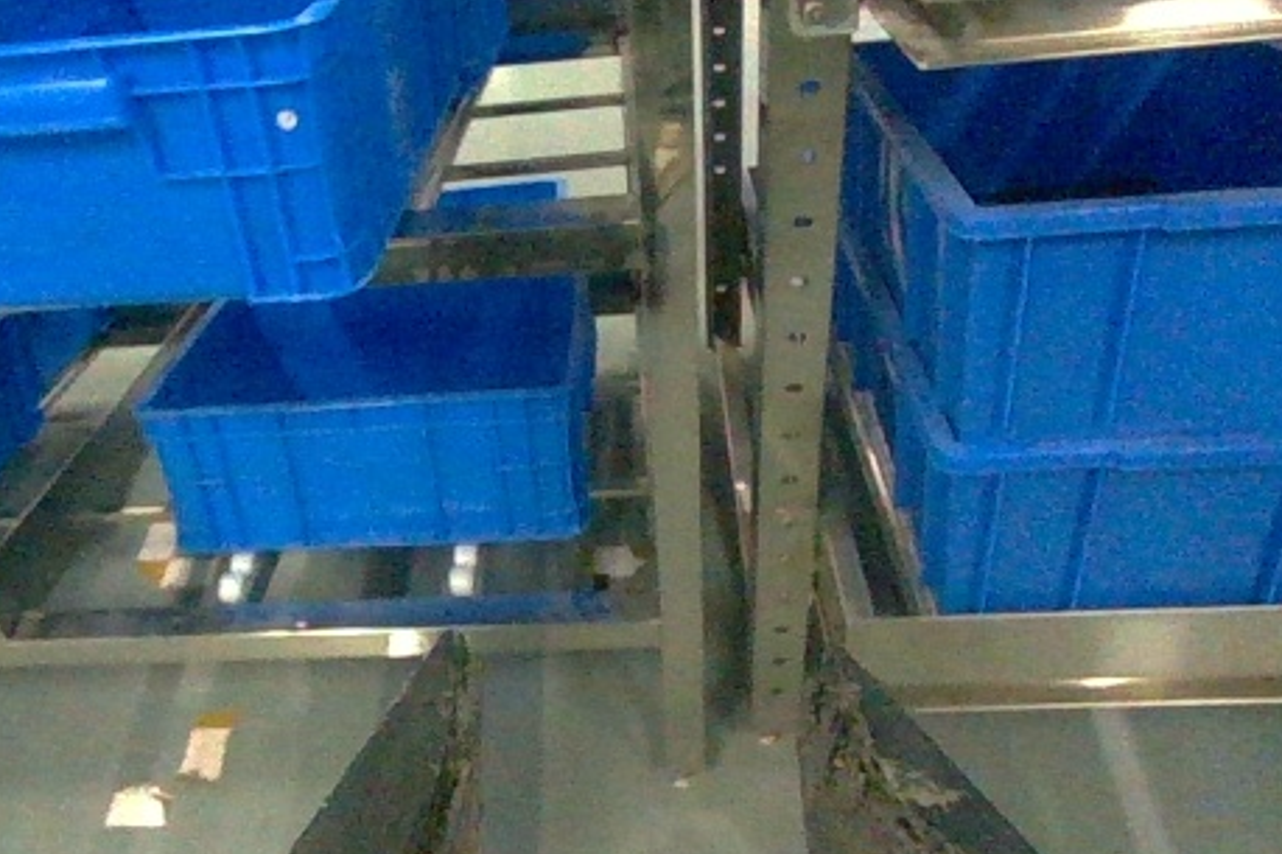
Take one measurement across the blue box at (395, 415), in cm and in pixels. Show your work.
True span ≈ 41.6 cm
Opposite edges: (144, 429), (586, 406)
Span in pixels = √((586 - 144)² + (429 - 406)²) = 443 px
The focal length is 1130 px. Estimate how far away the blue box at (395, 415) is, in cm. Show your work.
Distance from the camera = focal length × true span / span in pixels = 1130 × 41.6 / 443 = 106.1 cm
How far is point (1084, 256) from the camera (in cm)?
67.4
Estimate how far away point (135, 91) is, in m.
0.595
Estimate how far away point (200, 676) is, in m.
1.343
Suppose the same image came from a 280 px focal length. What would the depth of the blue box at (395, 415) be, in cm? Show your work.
Distance from the camera = focal length × true span / span in pixels = 280 × 41.6 / 443 = 26.3 cm
